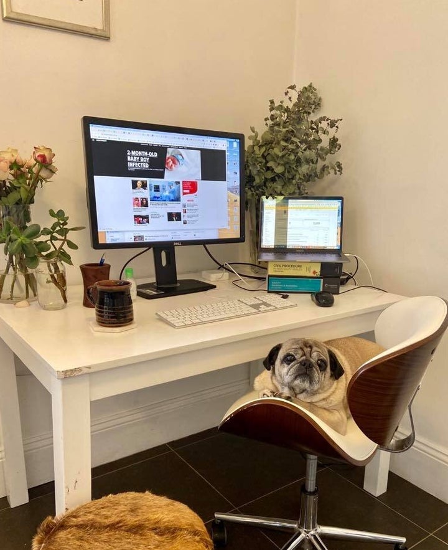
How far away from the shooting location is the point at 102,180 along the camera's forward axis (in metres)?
1.40

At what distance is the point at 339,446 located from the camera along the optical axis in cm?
102

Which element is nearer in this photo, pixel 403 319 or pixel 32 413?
pixel 403 319

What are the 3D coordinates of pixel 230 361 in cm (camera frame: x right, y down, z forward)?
(2, 23, 117)

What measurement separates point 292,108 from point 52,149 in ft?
3.05

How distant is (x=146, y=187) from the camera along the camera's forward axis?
4.86 feet

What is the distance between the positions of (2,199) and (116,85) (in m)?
0.61

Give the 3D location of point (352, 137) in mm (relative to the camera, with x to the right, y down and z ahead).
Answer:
(531, -566, 1833)

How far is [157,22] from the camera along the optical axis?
1667 mm

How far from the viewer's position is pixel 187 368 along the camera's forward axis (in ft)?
3.59

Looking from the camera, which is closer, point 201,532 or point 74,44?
point 201,532

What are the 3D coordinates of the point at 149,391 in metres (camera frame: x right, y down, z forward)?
(-0.32, 0.49, 1.87)

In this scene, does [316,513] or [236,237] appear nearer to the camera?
[316,513]

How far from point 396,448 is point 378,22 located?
152 cm

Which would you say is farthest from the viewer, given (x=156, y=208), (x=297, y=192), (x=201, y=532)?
(x=297, y=192)

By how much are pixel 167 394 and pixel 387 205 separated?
1201 millimetres

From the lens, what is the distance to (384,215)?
5.74ft

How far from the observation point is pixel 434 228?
1588mm

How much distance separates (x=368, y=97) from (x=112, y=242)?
1.15 meters

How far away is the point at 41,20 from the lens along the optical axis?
1.44 meters

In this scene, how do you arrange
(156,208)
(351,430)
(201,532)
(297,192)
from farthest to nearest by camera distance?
(297,192), (156,208), (351,430), (201,532)

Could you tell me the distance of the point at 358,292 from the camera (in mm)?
1650

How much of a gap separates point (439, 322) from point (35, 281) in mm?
1151
